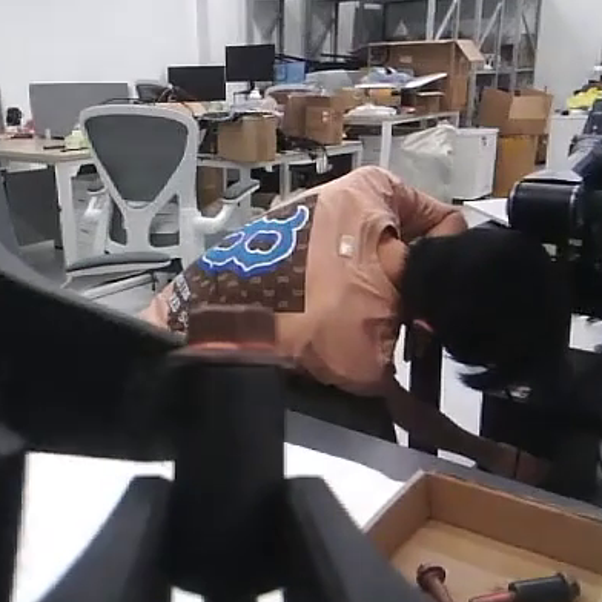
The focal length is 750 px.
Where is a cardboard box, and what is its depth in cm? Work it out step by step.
Location: (248, 140)
Edge pixels: (218, 138), (275, 138)
Size in the image = 275 − 218 = 57 px
Real size ≈ 26.9 cm
Depth = focal length × real size / size in the image = 750 × 26.9 / 57 = 353.9 cm
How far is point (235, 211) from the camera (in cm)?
308.5
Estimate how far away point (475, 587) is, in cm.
53.4
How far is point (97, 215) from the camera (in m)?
3.066
